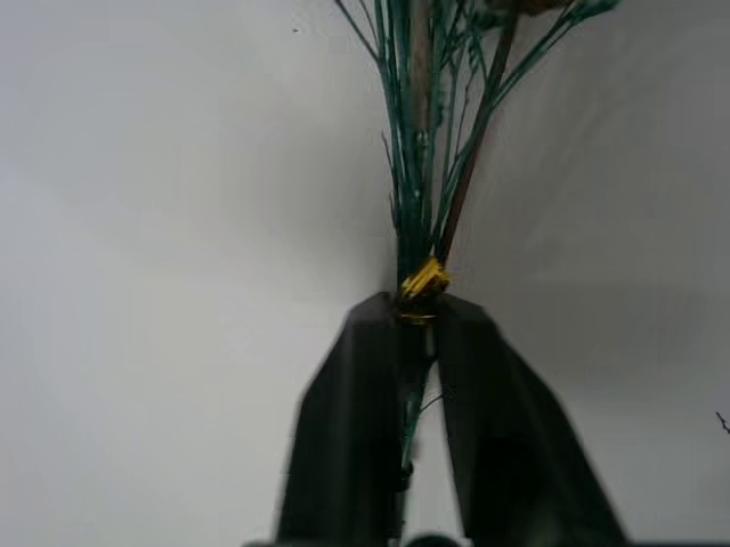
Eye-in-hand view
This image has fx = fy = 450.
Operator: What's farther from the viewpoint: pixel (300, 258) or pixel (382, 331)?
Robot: Pixel (300, 258)
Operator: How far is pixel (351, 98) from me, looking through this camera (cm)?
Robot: 9.5 cm
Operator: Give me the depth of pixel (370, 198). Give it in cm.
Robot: 10.0 cm
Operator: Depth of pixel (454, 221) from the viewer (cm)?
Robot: 9.8 cm
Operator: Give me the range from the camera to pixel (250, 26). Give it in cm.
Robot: 9.6 cm
